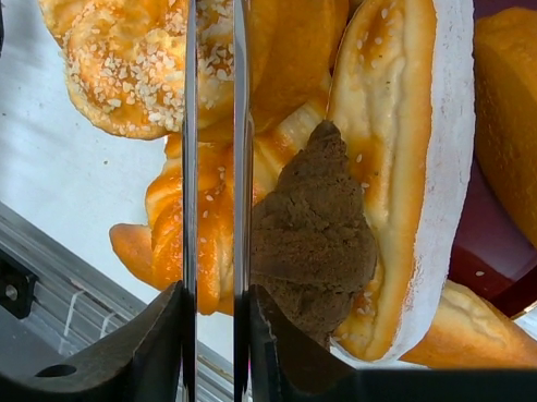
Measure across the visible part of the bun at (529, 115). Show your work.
Physical span ≈ 11.8 cm
Opposite edges: (529, 11), (529, 239)
Apparent span = 239 - 11 = 228 px
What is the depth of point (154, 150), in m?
0.390
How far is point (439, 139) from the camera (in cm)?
19.6
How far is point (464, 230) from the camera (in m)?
0.290
